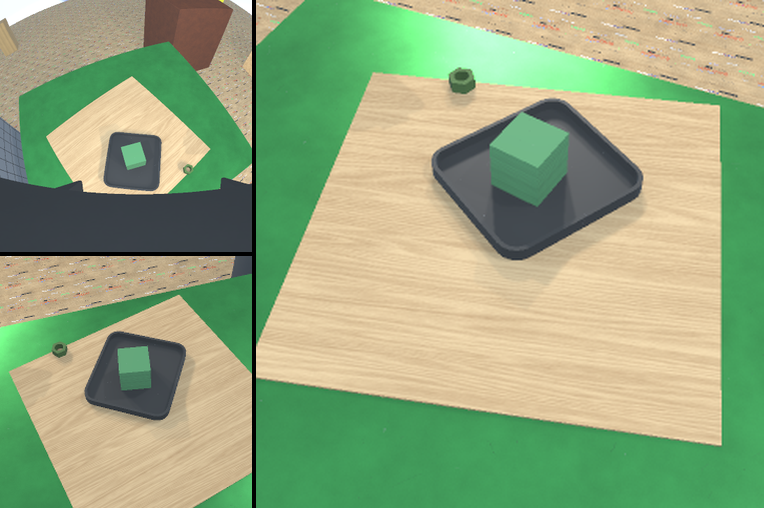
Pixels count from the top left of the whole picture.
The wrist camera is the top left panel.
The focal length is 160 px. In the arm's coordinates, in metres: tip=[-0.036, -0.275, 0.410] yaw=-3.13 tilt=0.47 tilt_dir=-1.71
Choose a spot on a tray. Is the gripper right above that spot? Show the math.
Tray: at (136, 175)
Going straight down, the gripper lands at: (142, 198)
Error right in the picture ≈ -0.015 m
Error up in the picture ≈ 0.064 m
Picture right, in the arm's axes = (cos(yaw), sin(yaw)) = (cos(-3.13), sin(-3.13)) = (-1.000, -0.012)
Picture up, in the arm's axes = (-sin(yaw), cos(yaw)) = (0.012, -1.000)
Move = error right × picture right + error up × picture up = -0.015 × (-1.000, -0.012) + 0.064 × (0.012, -1.000) = (0.016, -0.064) m
Goal = tip + move = (-0.036, -0.275) + (0.016, -0.064) = (-0.020, -0.339) m
Distance to move = √(0.016² + (-0.064)²) = 0.066 m
Lined up (within 0.02 m)? 0.066 ≥ 0.02, so no
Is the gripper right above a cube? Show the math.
Cube: at (134, 155)
Going straight down, the gripper lands at: (142, 198)
Error right in the picture ≈ -0.022 m
Error up in the picture ≈ 0.106 m
Picture right, in the arm's axes = (cos(yaw), sin(yaw)) = (cos(-3.13), sin(-3.13)) = (-1.000, -0.012)
Picture up, in the arm's axes = (-sin(yaw), cos(yaw)) = (0.012, -1.000)
Move = error right × picture right + error up × picture up = -0.022 × (-1.000, -0.012) + 0.106 × (0.012, -1.000) = (0.023, -0.106) m
Goal = tip + move = (-0.036, -0.275) + (0.023, -0.106) = (-0.013, -0.381) m
Distance to move = √(0.023² + (-0.106)²) = 0.108 m
Lined up (within 0.02 m)? 0.108 ≥ 0.02, so no
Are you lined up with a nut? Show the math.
Nut: at (191, 168)
Going straight down, the gripper lands at: (142, 198)
Error right in the picture ≈ 0.137 m
Error up in the picture ≈ 0.079 m
Picture right, in the arm's axes = (cos(yaw), sin(yaw)) = (cos(-3.13), sin(-3.13)) = (-1.000, -0.012)
Picture up, in the arm's axes = (-sin(yaw), cos(yaw)) = (0.012, -1.000)
Move = error right × picture right + error up × picture up = 0.137 × (-1.000, -0.012) + 0.079 × (0.012, -1.000) = (-0.136, -0.081) m
Goal = tip + move = (-0.036, -0.275) + (-0.136, -0.081) = (-0.172, -0.356) m
Distance to move = √((-0.136)² + (-0.081)²) = 0.158 m
Lined up (within 0.02 m)? 0.158 ≥ 0.02, so no
